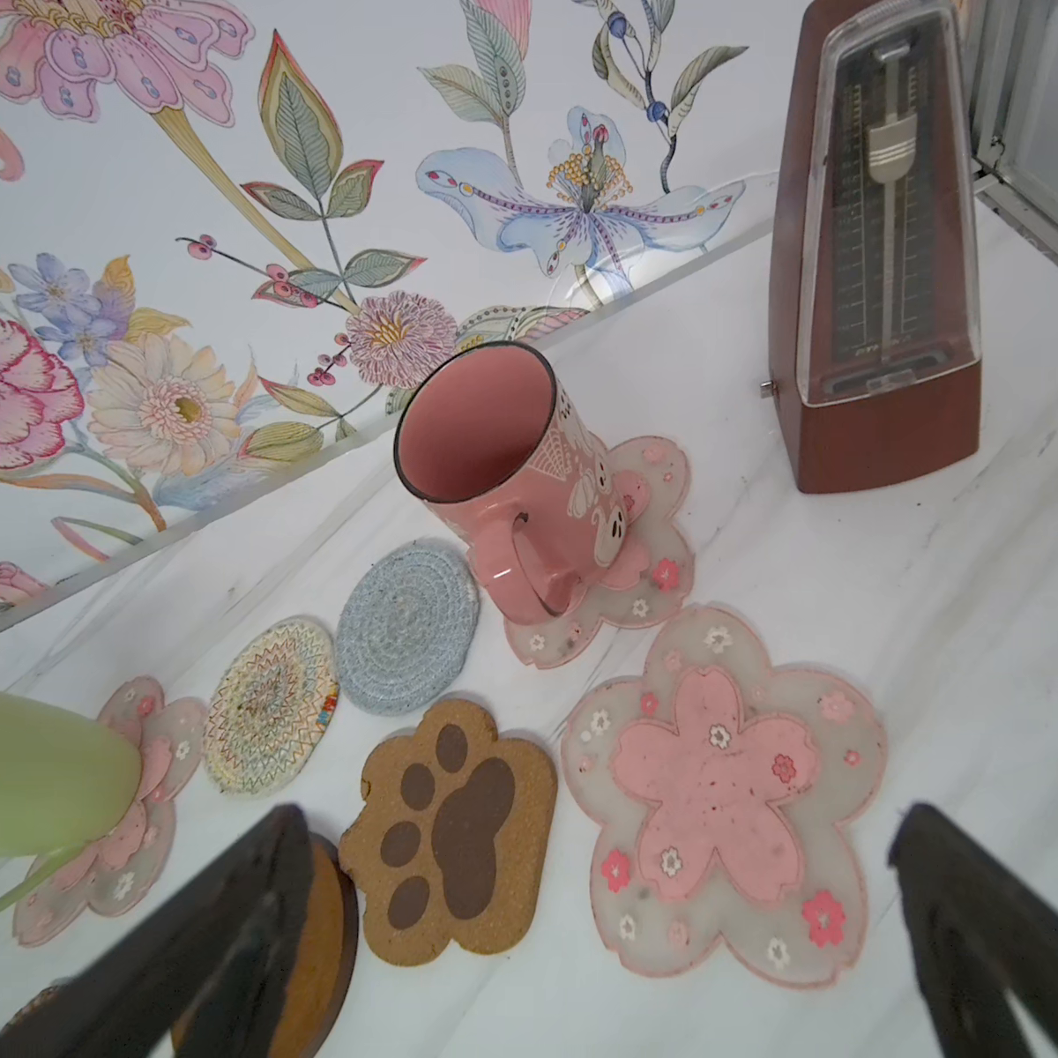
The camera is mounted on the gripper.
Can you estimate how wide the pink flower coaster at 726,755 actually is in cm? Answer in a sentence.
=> The real width of the pink flower coaster at 726,755 is roughly 13.9 cm.
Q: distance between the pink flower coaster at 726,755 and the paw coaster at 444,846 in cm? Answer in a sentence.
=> The 3D distance between the pink flower coaster at 726,755 and the paw coaster at 444,846 comes to 15.1 cm.
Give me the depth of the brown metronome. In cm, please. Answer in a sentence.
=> Along the camera's viewing axis, the brown metronome is 27.5 cm out.
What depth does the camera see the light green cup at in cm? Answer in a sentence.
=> The depth at the light green cup is 32.5 cm.
